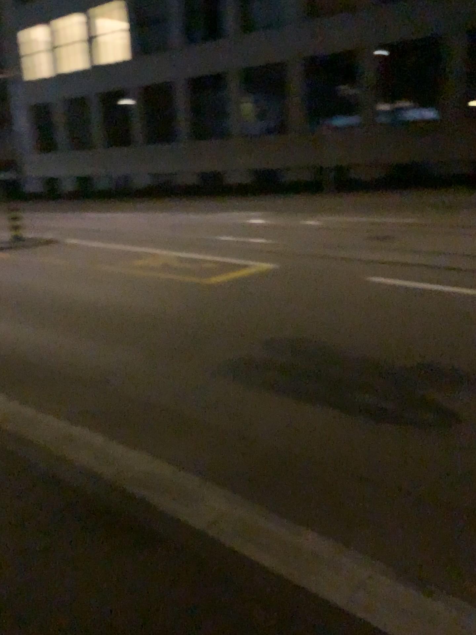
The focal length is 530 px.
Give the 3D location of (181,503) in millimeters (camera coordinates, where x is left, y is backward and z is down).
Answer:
(272, -2590, 938)

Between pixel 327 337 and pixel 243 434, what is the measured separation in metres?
1.59

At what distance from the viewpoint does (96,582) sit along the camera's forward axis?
2.08 meters

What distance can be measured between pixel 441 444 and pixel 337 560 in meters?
1.31

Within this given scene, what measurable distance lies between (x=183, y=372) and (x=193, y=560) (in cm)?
236

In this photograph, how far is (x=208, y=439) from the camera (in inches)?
134

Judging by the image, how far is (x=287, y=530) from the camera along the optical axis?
7.86ft

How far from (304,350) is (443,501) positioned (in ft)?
6.59

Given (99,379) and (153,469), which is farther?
(99,379)

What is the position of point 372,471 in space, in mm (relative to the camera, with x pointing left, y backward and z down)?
(-735, -2904, 876)

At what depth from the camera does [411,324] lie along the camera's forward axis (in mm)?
4793

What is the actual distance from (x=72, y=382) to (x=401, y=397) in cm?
257

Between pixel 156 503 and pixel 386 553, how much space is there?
1085 mm

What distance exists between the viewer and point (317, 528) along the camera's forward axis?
2523mm

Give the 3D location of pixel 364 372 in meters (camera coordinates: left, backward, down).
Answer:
(-0.98, -4.08, 0.47)

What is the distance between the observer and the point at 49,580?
6.88 feet

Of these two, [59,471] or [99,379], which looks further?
[99,379]

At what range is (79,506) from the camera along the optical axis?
2586mm

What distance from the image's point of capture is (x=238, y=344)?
480cm

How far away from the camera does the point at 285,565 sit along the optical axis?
2164 millimetres
